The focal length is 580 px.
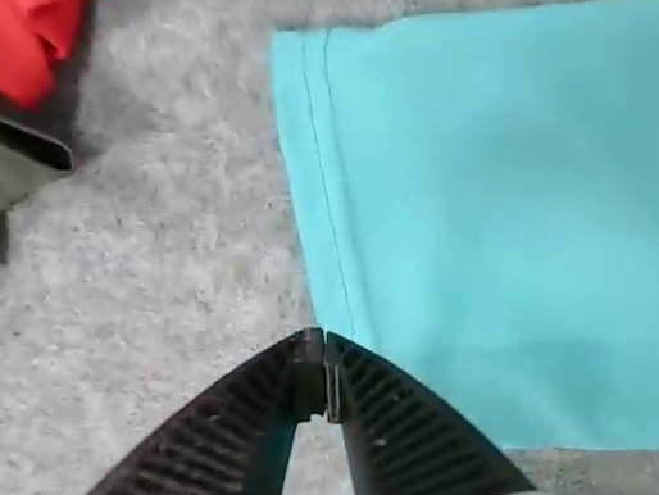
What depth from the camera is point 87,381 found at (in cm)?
21.8

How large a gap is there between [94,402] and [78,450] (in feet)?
0.075

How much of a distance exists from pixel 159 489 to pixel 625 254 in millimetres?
165

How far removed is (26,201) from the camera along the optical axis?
0.200 m

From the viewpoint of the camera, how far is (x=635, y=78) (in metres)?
0.176

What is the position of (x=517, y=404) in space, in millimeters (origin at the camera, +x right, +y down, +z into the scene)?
(68, 57, 209)

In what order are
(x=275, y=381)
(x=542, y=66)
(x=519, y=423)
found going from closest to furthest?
(x=275, y=381), (x=542, y=66), (x=519, y=423)

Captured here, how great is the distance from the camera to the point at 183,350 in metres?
0.212

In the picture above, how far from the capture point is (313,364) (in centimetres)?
11.9

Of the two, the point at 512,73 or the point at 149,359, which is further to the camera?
the point at 149,359

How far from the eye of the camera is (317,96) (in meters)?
0.184

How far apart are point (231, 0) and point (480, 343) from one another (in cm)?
13.8

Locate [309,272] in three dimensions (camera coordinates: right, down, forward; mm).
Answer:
(-7, 9, 200)

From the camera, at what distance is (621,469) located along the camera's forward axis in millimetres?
214

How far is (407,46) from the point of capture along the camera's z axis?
177 millimetres

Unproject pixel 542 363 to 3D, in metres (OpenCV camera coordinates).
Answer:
(0.075, 0.041, 0.204)

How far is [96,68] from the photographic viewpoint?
0.186 metres

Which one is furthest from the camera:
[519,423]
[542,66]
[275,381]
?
[519,423]

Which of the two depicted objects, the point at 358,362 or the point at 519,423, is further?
the point at 519,423

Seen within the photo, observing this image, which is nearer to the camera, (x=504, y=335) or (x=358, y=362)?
(x=358, y=362)

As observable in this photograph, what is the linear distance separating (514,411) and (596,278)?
56 mm

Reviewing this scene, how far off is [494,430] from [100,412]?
14.6cm

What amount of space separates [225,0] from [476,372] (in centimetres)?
14.9
